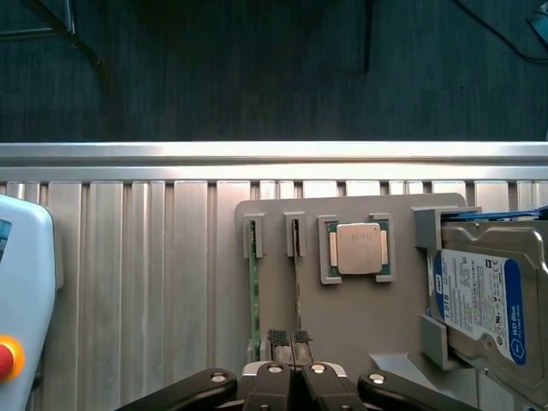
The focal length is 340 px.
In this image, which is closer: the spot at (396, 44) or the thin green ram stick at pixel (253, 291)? The thin green ram stick at pixel (253, 291) is nearer.
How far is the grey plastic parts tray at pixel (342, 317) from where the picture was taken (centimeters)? Depth: 29.9cm.
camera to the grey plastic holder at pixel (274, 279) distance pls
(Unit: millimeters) Looks like 301mm.
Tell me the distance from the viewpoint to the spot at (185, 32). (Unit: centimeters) About 120.8cm.
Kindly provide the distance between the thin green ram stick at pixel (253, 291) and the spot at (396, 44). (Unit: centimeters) My estimate is 123.4cm.
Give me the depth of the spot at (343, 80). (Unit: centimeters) It's about 119.9cm away.
